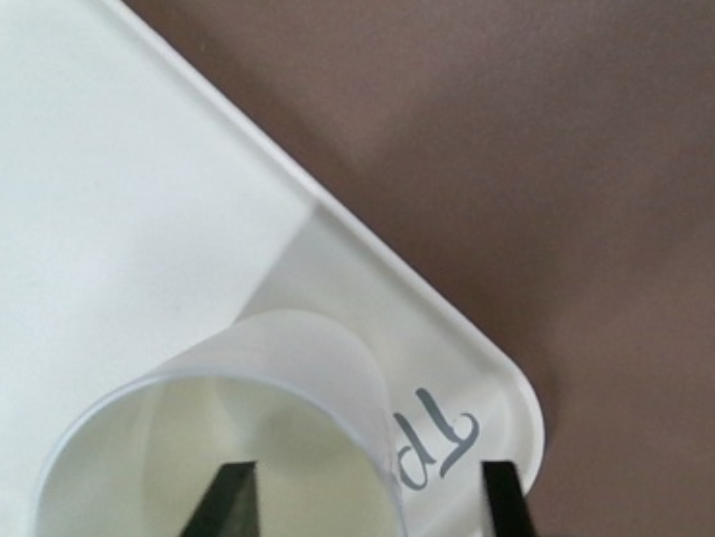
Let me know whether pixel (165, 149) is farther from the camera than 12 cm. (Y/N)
Y

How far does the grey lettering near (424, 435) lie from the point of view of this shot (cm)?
23.3 cm

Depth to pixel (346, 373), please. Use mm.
183 mm

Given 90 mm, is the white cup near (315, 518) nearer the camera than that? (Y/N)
N

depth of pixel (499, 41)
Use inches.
8.2 in

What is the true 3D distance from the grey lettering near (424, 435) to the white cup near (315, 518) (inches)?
1.6 in

